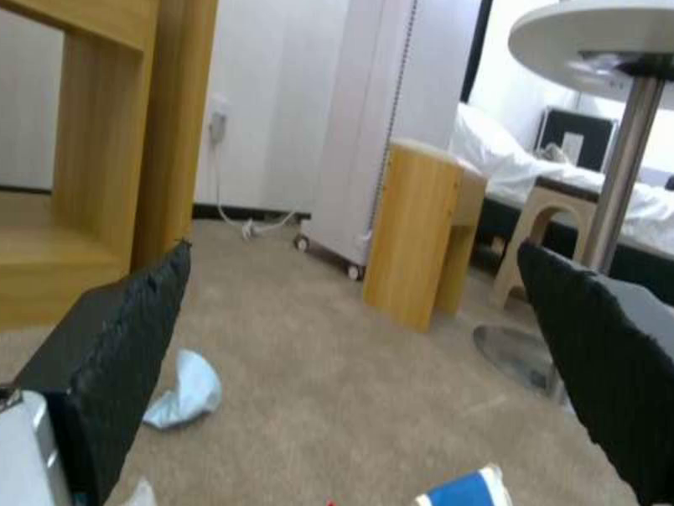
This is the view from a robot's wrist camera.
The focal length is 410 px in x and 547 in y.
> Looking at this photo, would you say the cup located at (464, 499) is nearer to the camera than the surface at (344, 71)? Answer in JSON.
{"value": true}
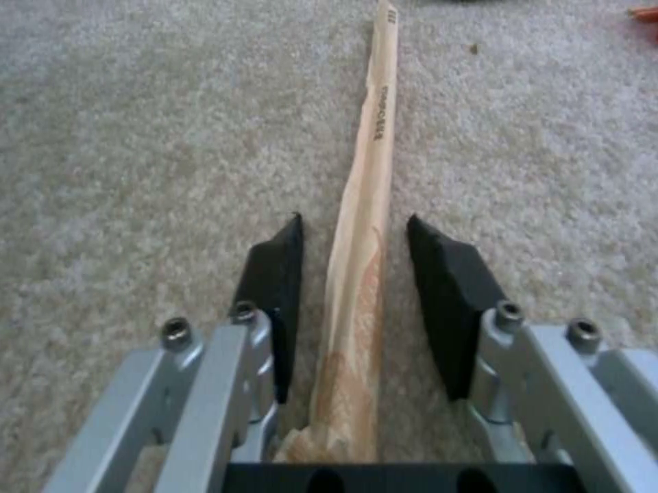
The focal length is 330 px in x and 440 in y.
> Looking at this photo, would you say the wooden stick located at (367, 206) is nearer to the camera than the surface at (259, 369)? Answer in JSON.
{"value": false}
